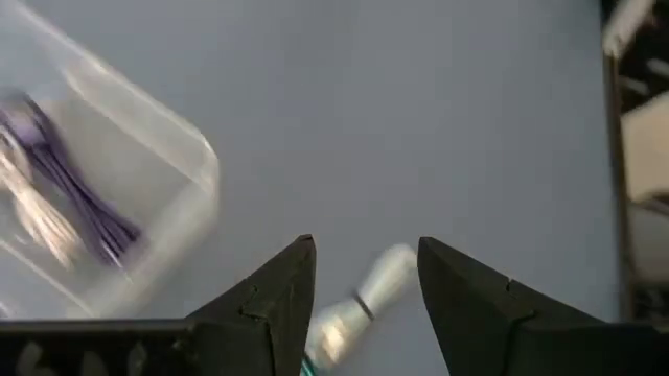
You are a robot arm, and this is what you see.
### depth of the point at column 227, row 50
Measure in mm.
~352 mm

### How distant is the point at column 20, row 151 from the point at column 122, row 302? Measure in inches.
~5.8 in

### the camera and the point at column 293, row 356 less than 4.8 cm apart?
No

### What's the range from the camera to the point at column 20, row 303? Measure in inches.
~9.5 in

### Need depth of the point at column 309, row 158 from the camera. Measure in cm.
~32.8 cm

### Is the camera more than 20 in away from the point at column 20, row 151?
No

